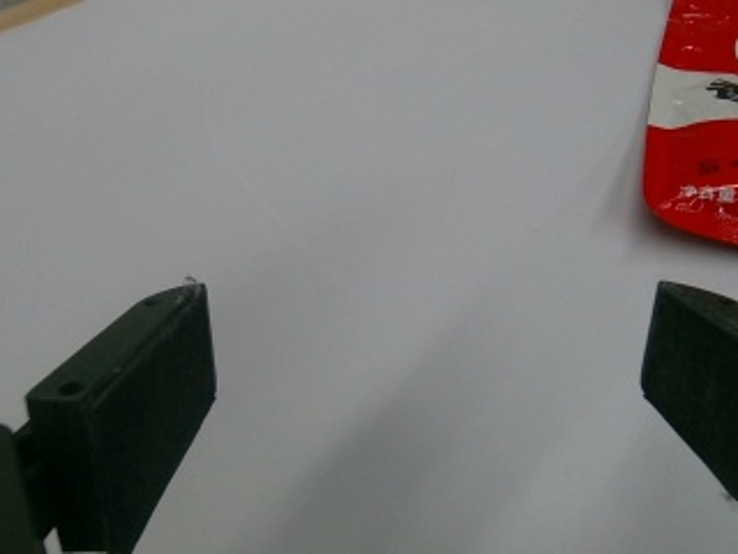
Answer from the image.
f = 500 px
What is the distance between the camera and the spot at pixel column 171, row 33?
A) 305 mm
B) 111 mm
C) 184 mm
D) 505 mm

A

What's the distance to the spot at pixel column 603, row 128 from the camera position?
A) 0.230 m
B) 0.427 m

A

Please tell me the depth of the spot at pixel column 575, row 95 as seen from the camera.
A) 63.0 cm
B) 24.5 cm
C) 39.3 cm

B

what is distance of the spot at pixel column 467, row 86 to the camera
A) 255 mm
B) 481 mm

A

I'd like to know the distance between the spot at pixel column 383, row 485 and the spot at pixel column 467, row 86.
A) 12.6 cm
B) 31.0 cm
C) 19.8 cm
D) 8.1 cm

C

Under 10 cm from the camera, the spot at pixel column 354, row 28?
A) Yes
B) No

B

